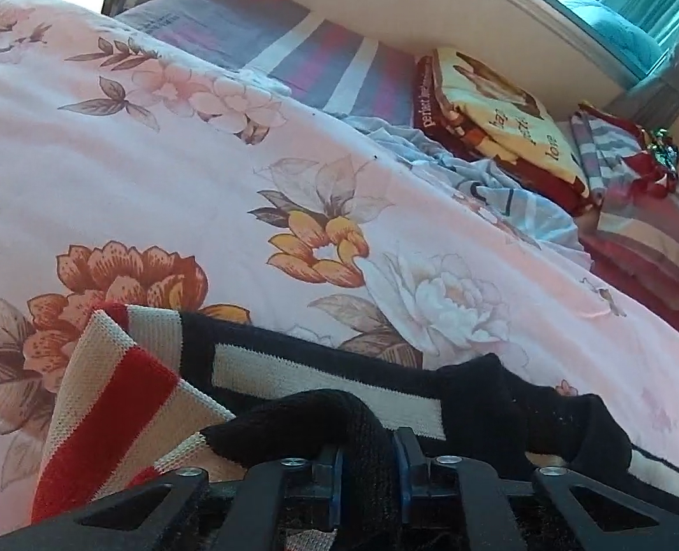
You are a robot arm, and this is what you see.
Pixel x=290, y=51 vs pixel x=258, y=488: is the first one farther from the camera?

yes

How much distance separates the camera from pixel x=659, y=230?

It's 1067 mm away.

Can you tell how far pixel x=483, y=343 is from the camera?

It's about 271 mm away.

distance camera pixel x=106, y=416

Around 134 mm.

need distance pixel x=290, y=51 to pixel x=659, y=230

Best guess: 1082 mm.

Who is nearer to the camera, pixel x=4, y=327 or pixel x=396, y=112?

Pixel x=4, y=327 is nearer the lens.

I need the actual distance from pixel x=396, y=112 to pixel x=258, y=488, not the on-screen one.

About 1168 mm.

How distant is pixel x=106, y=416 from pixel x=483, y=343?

Straight line: 210 mm.

